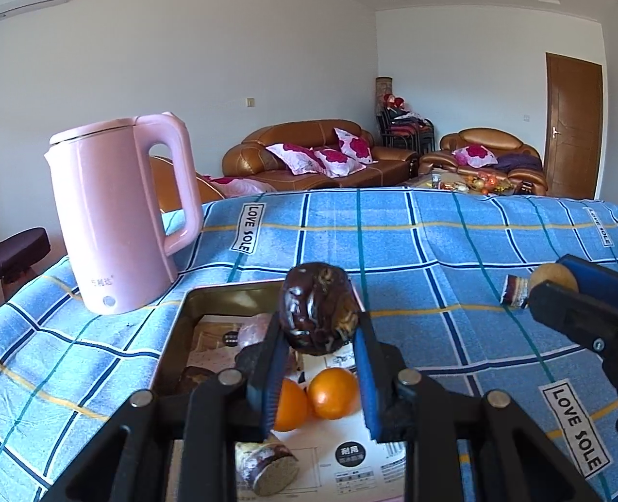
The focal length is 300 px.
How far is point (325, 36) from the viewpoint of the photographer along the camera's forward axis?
294.4 cm

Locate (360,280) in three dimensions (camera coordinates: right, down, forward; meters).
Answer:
(0.058, 0.034, 0.332)

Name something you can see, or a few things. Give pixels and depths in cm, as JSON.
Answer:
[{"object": "pink kettle", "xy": [120, 215], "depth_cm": 27.4}, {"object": "open metal tin", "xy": [232, 290], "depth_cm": 26.2}, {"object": "dark wrinkled fruit", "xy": [319, 312], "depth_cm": 10.3}]

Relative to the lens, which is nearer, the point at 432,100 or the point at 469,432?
the point at 469,432

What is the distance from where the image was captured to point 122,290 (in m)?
0.285

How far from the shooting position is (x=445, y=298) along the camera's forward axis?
0.282 meters

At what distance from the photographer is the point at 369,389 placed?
79mm

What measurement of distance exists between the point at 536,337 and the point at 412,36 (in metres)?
4.720

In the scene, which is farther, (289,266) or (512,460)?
(289,266)

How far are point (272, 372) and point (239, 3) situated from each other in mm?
3133

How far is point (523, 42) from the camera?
2.431m

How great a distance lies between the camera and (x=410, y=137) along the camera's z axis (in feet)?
11.493

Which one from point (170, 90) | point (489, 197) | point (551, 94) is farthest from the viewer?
point (551, 94)

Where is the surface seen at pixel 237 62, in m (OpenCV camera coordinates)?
(-0.671, -1.707, 2.256)

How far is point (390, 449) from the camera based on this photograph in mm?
147

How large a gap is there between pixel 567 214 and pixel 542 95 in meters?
3.971

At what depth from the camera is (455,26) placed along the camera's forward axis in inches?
114.74

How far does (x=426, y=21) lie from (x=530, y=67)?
1651mm
